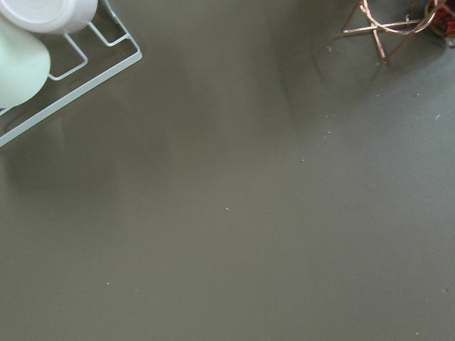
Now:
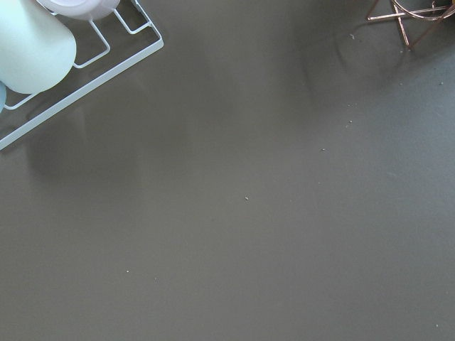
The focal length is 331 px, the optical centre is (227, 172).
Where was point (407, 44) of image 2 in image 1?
[383, 56]
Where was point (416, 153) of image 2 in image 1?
[392, 164]
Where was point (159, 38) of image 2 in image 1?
[137, 50]
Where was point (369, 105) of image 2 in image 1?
[346, 116]
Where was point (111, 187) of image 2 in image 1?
[89, 200]
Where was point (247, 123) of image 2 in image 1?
[226, 134]
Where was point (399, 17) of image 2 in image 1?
[374, 30]
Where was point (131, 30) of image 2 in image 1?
[109, 43]
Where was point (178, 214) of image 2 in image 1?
[156, 226]
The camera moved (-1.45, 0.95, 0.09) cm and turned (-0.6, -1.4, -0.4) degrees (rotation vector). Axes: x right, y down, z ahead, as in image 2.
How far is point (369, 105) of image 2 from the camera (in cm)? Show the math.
In image 1: (346, 116)
Lens distortion: small
Without the rotation = (346, 116) rotated by (0.6, 1.4, 0.4) degrees = (356, 113)
Parallax in x = 356 − 369 = -13 px
Pixels from centre = 356 − 227 = 129 px
Depth = (focal length × move right − pixels from centre × move ahead) ÷ parallax = (331 × (-1.45) − 129 × 0.09) ÷ (-13) = (-479.95 − 11.61) ÷ (-13) = -491.56 ÷ (-13) = 37.8 cm
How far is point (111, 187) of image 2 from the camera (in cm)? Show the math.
In image 1: (89, 200)
Lens distortion: small
Without the rotation = (89, 200) rotated by (0.6, 1.4, 0.4) degrees = (98, 195)
Parallax in x = 98 − 111 = -13 px
Pixels from centre = 98 − 227 = -129 px
Depth = (focal length × move right − pixels from centre × move ahead) ÷ parallax = (331 × (-1.45) − (-129) × 0.09) ÷ (-13) = (-479.95 − (-11.61)) ÷ (-13) = -468.34 ÷ (-13) = 36.0 cm
